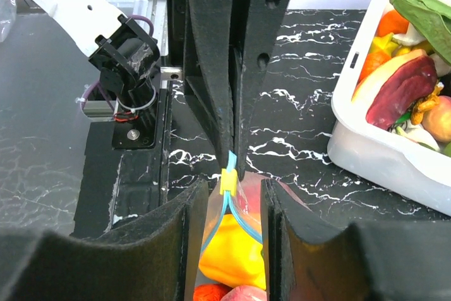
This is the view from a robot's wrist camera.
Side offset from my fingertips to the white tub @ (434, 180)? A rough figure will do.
23 cm to the right.
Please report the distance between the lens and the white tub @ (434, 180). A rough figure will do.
33 cm.
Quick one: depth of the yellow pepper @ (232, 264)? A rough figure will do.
24 cm.
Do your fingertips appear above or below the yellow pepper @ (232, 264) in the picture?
Above.
